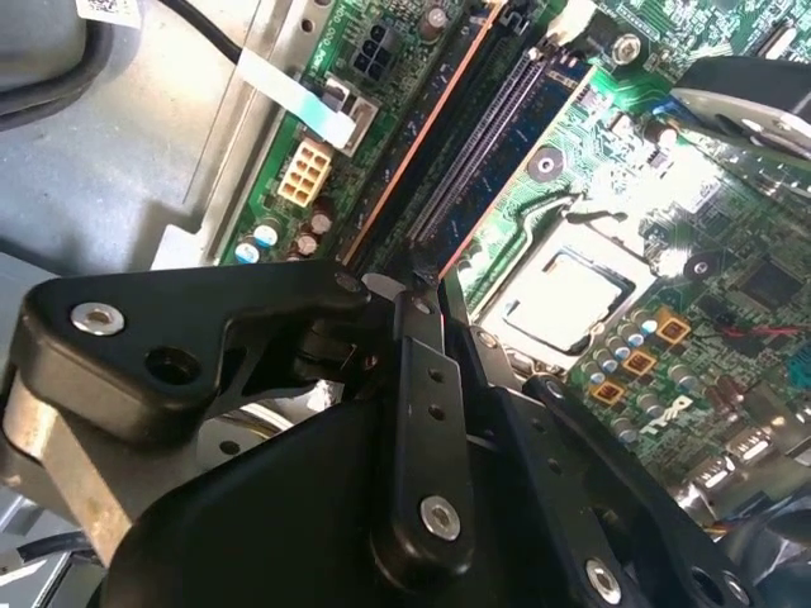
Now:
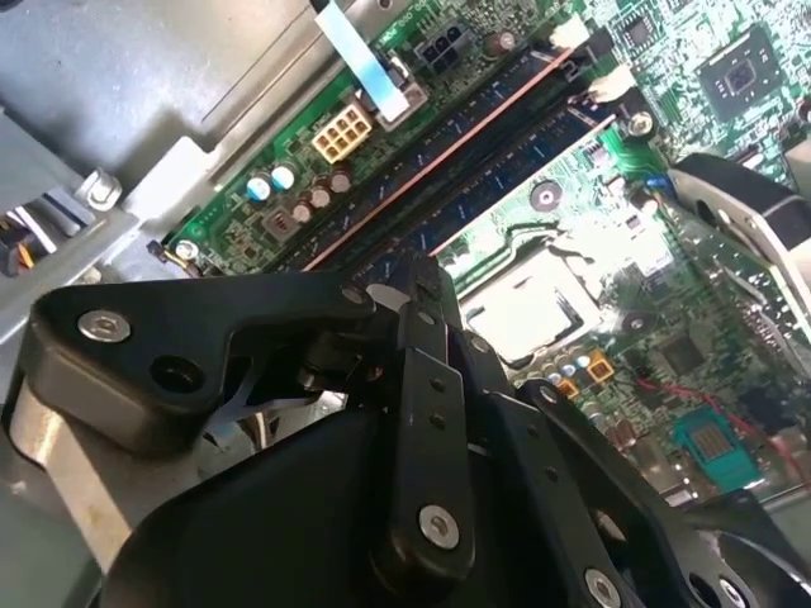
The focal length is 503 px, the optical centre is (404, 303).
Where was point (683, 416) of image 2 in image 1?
[796, 353]
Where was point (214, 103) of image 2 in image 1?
[188, 182]
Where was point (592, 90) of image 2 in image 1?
[550, 34]
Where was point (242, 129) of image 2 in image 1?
[221, 198]
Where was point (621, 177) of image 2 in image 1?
[624, 115]
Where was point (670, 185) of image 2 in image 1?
[682, 106]
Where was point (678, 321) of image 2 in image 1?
[751, 250]
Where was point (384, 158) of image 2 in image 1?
[360, 182]
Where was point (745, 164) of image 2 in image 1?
[772, 48]
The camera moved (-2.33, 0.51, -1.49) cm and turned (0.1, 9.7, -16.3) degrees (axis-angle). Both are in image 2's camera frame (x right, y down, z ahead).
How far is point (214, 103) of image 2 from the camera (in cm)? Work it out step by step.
In image 1: (188, 182)
Lens distortion: small
Without the rotation = (188, 182) rotated by (-0.1, -9.7, 16.3) degrees = (128, 99)
Shift in x = 128 - 214 = -86 px
Pixels from centre = 128 - 404 = -276 px
Depth = (focal length × move right - pixels from centre × move ahead) / shift = (503 × (-2.33) - (-276) × (-1.49)) / (-86) = (-1171.99 - 411.24) / (-86) = -1583.23 / (-86) = 18.4 cm
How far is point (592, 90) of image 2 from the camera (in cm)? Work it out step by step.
In image 1: (550, 34)
Lens distortion: small
Without the rotation = (550, 34) rotated by (-0.1, -9.7, 16.3) degrees = (528, 85)
Shift in x = 528 - 592 = -64 px
Pixels from centre = 528 - 404 = 124 px
Depth = (focal length × move right - pixels from centre × move ahead) / shift = (503 × (-2.33) - 124 × (-1.49)) / (-64) = (-1171.99 - (-184.76)) / (-64) = -987.23 / (-64) = 15.4 cm
